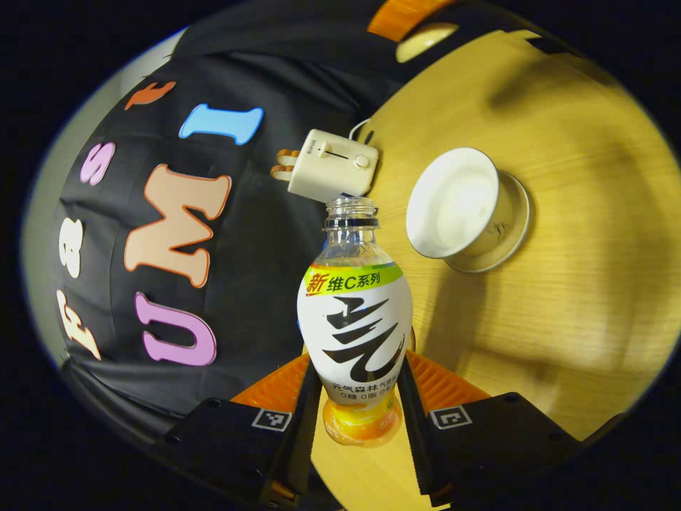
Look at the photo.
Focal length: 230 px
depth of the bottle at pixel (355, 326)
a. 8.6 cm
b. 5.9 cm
a

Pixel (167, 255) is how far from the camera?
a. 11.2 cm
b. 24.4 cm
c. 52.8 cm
c

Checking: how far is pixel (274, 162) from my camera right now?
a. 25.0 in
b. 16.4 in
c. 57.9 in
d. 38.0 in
a

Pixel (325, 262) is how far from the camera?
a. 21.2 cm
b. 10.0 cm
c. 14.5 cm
b

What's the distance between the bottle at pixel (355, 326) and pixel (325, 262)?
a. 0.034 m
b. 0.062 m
a

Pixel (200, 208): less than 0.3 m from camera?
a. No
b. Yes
a

